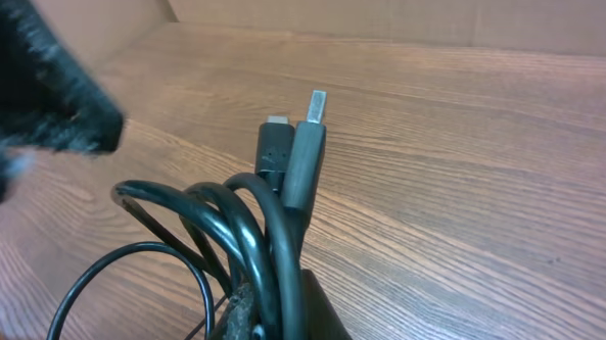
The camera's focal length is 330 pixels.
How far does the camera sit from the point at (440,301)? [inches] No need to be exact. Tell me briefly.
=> In this image, the depth of the point at (440,301) is roughly 12 inches.
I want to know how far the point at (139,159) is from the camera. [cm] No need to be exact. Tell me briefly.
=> The camera sees the point at (139,159) at a depth of 56 centimeters.
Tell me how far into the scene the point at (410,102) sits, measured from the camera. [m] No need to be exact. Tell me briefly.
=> Along the camera's viewing axis, the point at (410,102) is 0.51 meters out.
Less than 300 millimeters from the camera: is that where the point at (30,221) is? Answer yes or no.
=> No
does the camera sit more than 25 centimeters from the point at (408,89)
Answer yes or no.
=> Yes
